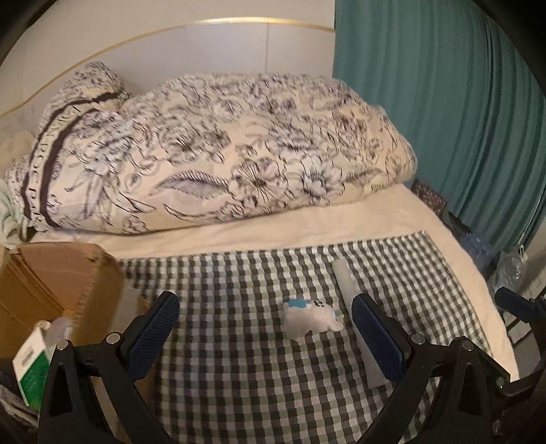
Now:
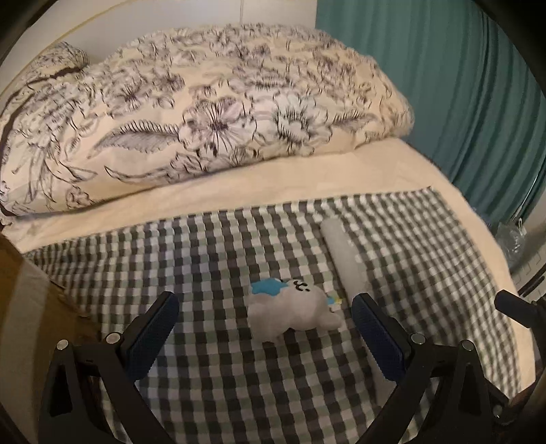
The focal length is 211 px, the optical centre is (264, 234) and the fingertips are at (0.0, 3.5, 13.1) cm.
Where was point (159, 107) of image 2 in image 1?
[212, 161]
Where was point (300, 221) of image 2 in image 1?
[318, 260]
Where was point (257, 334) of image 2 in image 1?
[290, 334]
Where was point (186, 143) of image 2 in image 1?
[234, 195]
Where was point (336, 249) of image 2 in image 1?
[342, 281]
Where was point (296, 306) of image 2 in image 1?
[316, 315]
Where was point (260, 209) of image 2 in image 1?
[289, 250]
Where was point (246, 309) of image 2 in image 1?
[280, 319]
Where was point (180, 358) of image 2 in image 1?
[232, 352]
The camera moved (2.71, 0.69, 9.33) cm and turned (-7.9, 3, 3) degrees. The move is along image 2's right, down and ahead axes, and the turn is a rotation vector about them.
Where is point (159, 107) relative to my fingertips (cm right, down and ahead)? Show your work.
Match in image 1: (212, 161)
Lens distortion: too large to triangulate
Estimated depth: about 22.1 cm
Right of the camera: about -14.2 cm
Down from the camera: about -17.2 cm
From the fingertips = (right, down, depth) - fingertips = (-14.2, -17.2, 22.1) - (0.0, 3.5, 13.1) = (-14.2, -20.7, 9.0) cm
Between the fingers? no
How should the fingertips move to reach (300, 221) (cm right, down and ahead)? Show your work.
Match in image 1: (318, 260)
Lens distortion: small
Without the rotation = (318, 260) rotated by (7.9, -3, -3) degrees = (307, 228)
Parallax in x = 307 - 300 = 7 px, too small to triangulate
Estimated depth: about 23.2 cm
Right of the camera = (x - centre x) * depth / focal length = (300 - 264) * 23.2 / 211 = 4.0 cm
Down from the camera = (y - centre y) * depth / focal length = (221 - 234) * 23.2 / 211 = -1.4 cm
From the fingertips = (right, down, depth) - fingertips = (4.0, -1.4, 23.2) - (0.0, 3.5, 13.1) = (4.0, -4.9, 10.1) cm
Between the fingers? no
